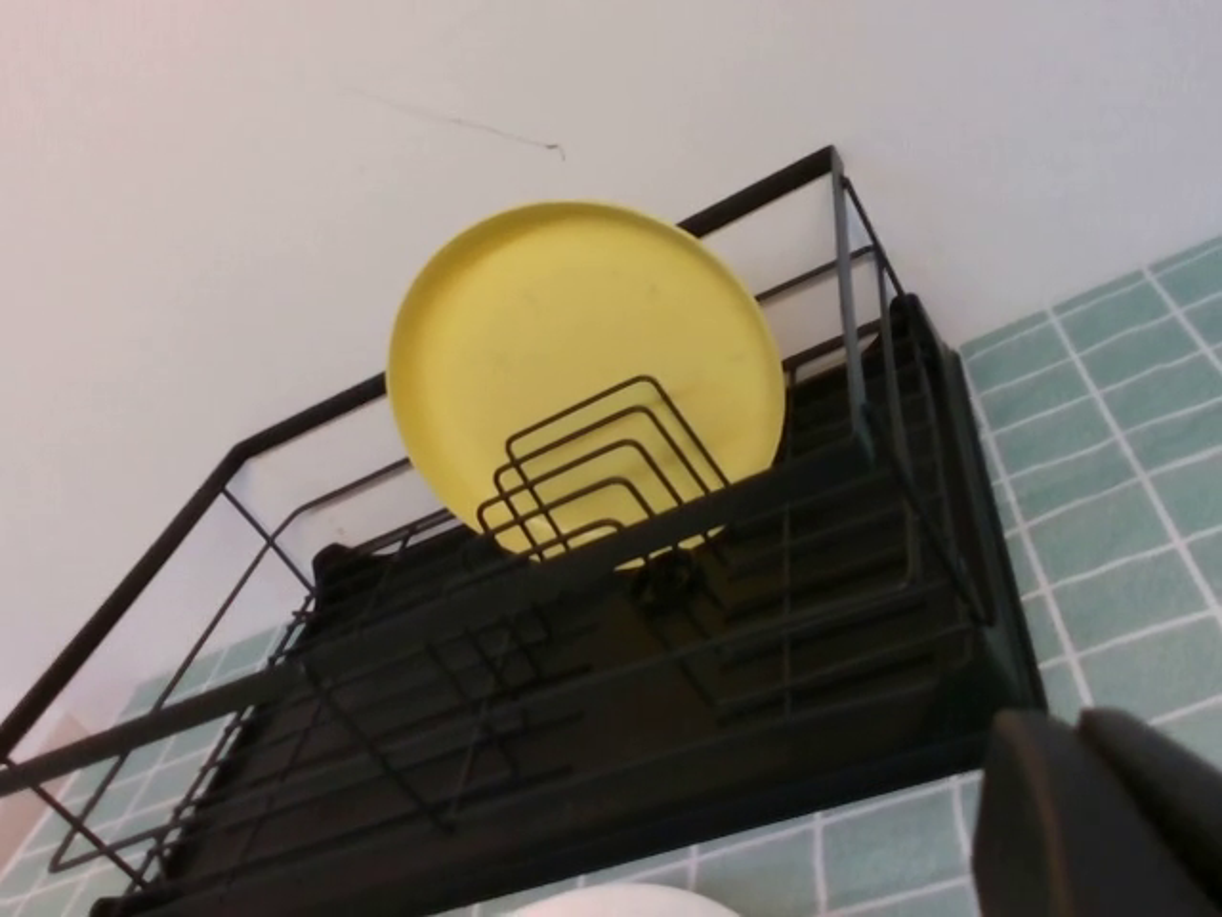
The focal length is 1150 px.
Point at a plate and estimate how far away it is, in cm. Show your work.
Position in the image: (573, 363)
Edge pixels: (401, 437), (749, 294)
Apparent size = sqrt((749 - 401)^2 + (437 - 294)^2) = 376 px
Actual size: about 18.1 cm
Depth = focal length * actual size / apparent size = 1150 * 18.1 / 376 = 55.4 cm
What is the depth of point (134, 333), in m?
0.596
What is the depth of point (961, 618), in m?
0.349
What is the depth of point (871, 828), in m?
0.340
